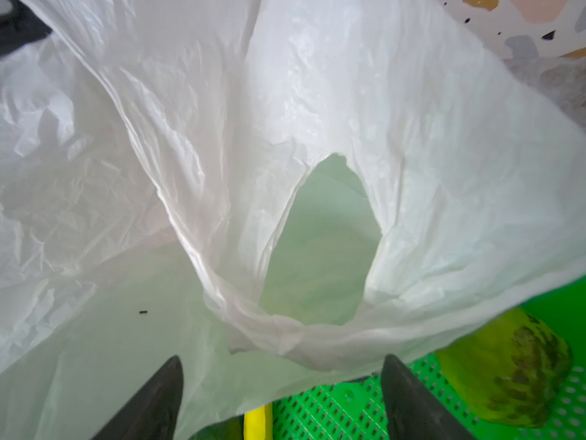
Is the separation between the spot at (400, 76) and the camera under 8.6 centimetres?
No.
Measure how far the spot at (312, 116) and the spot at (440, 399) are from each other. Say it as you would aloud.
Twenty-four centimetres.
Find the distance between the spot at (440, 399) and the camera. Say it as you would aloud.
Twenty-two centimetres.
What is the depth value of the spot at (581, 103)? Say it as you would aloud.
Thirty-one centimetres.
